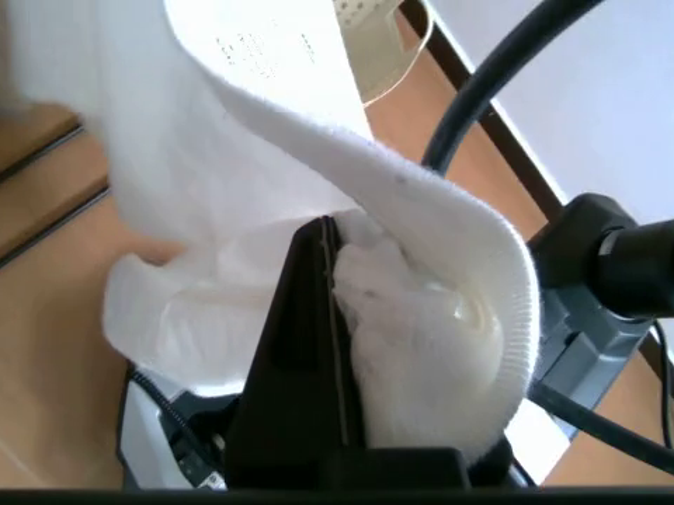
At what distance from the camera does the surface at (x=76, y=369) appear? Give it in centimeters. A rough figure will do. 106 centimeters.
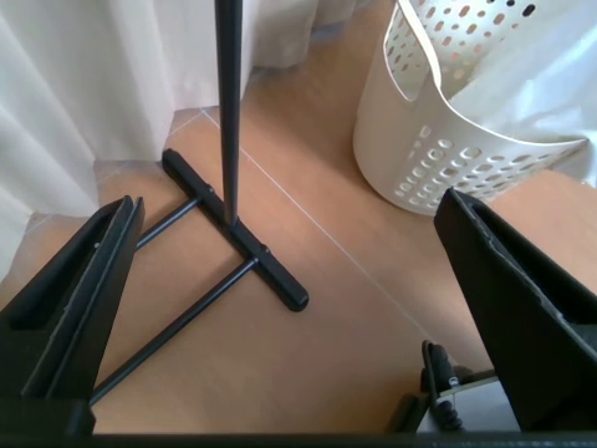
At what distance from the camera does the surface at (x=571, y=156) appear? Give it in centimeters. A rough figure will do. 61 centimeters.
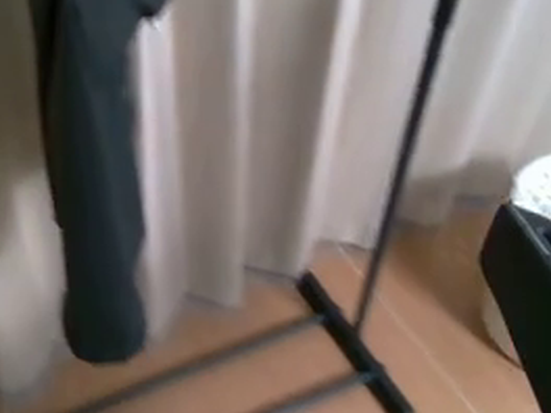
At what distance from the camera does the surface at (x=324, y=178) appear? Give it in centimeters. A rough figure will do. 144 centimeters.
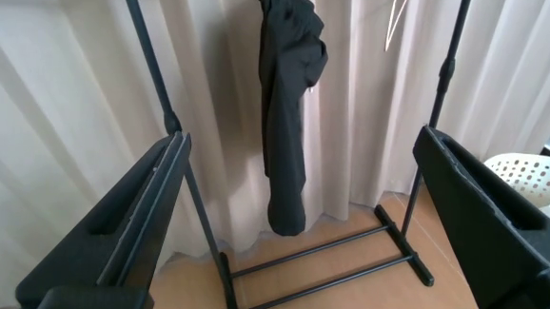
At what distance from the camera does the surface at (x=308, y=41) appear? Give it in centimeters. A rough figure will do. 56 centimeters.
